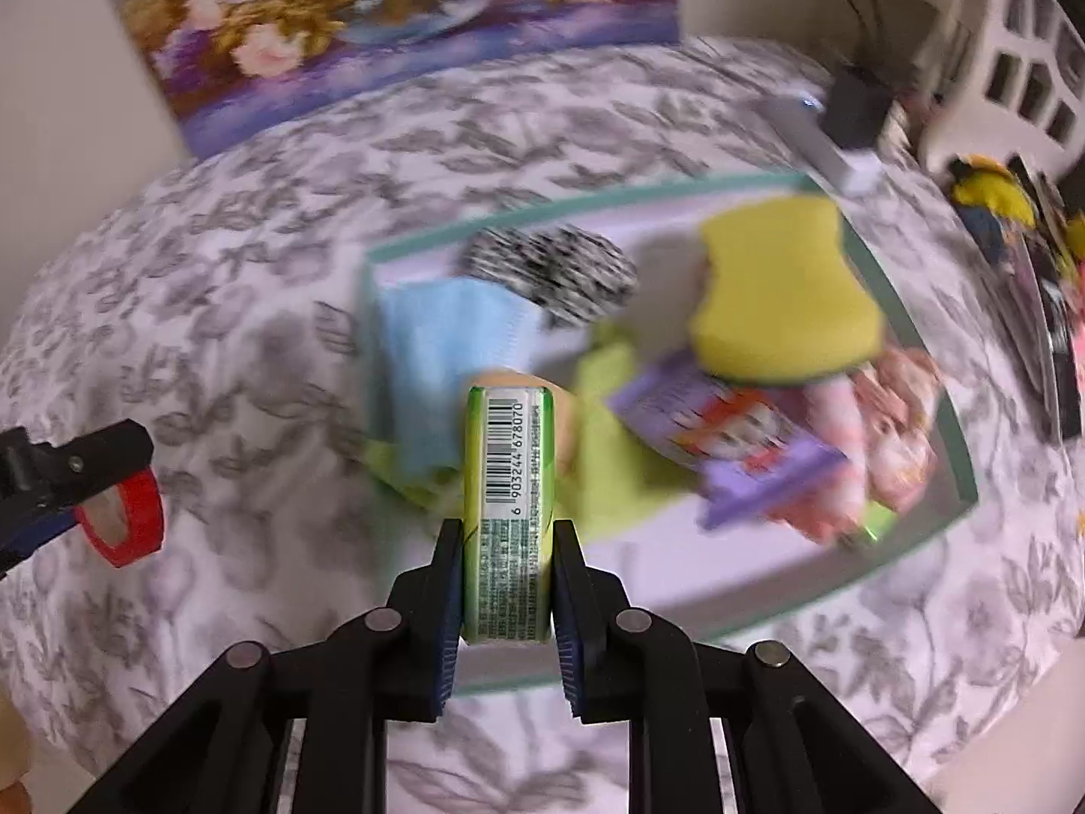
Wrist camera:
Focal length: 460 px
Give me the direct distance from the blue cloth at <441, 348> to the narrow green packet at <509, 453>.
9.8 centimetres
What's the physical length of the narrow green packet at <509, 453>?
6.1 centimetres
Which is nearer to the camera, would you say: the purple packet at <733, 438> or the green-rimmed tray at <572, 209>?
the purple packet
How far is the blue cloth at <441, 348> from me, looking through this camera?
19.6 centimetres
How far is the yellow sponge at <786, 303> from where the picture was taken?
15.1 centimetres
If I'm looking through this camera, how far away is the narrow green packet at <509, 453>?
10.9 centimetres
